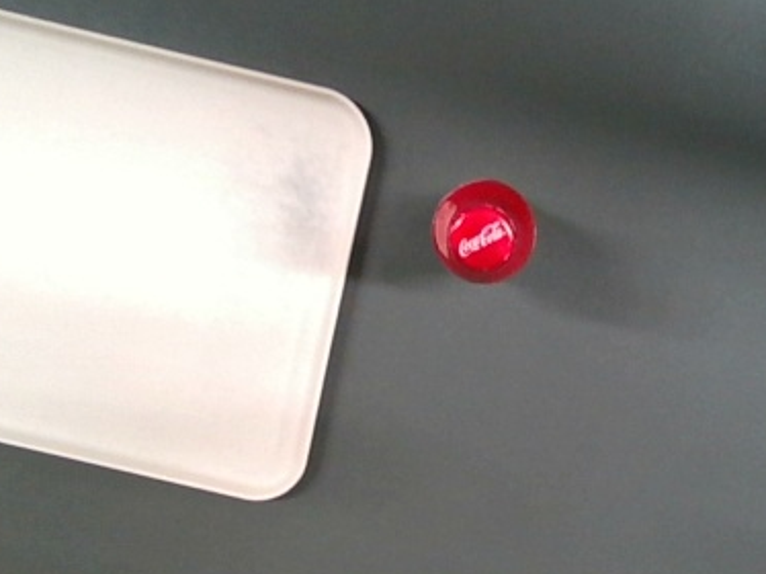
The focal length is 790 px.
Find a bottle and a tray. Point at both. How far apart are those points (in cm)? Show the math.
Bottle: pixel (486, 228), depth ~ 31.6 cm
Tray: pixel (80, 236), depth ~ 49.8 cm
Difference across the image ~ 25.4 cm
Depth difference = 49.8 - 31.6 = 18.2 cm
Straight-line distance = sqrt(difference across the image**2 + depth difference**2) = sqrt(25.4**2 + 18.2**2) = 31.2 cm
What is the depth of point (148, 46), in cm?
47.9
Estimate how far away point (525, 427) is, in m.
0.52
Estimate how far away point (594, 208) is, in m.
0.50
